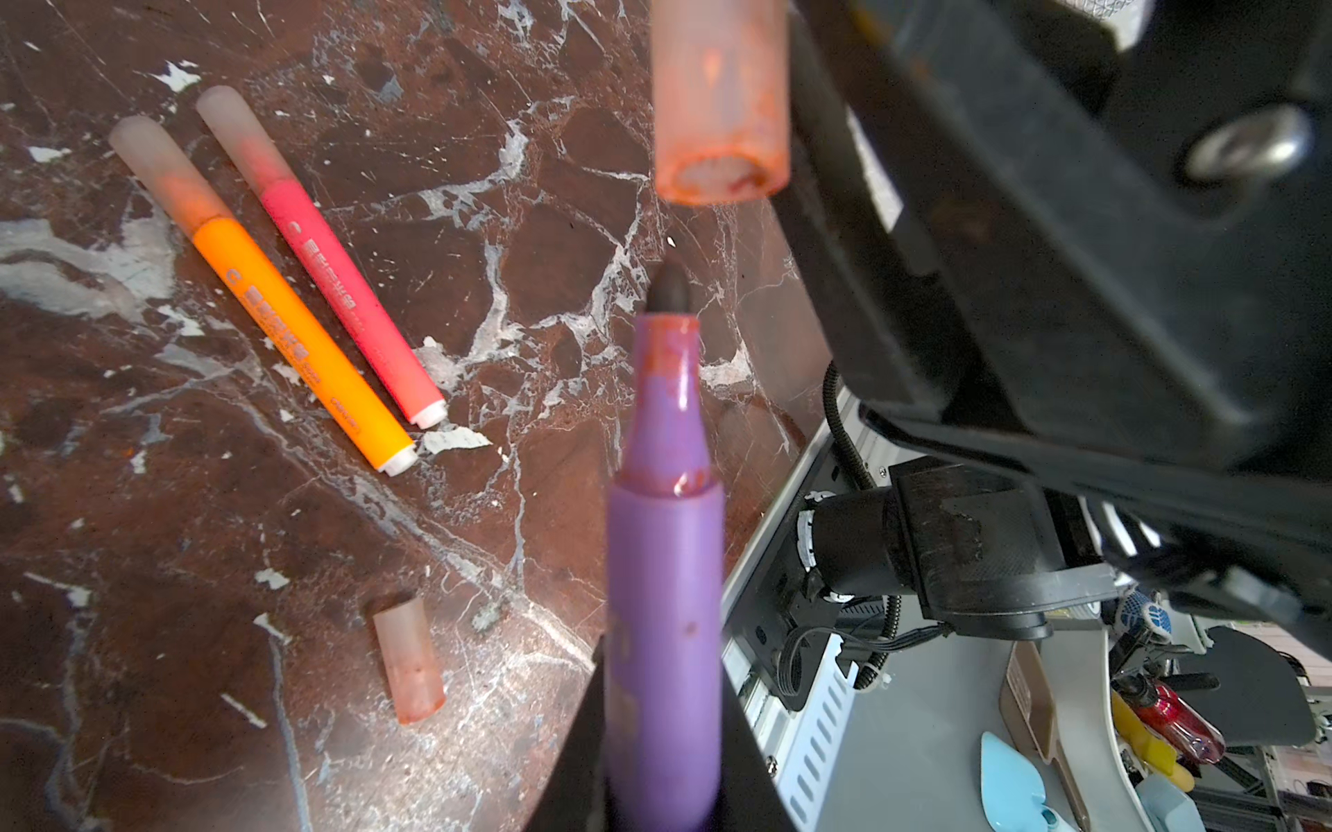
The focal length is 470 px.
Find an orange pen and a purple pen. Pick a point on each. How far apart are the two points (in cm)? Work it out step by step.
Orange pen: at (150, 151), depth ≈ 15.4 cm
Purple pen: at (687, 556), depth ≈ 5.4 cm
Difference in the image plane ≈ 19.7 cm
Depth difference = 15.4 - 5.4 = 10.0 cm
Straight-line distance = √(difference in the image plane² + depth difference²) = √(19.7² + 10.0²) = 22.1 cm
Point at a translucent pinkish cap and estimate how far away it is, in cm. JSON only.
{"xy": [229, 116], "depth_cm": 17.1}
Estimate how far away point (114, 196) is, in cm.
15.5
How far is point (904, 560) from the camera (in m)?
0.266
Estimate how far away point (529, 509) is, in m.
0.215
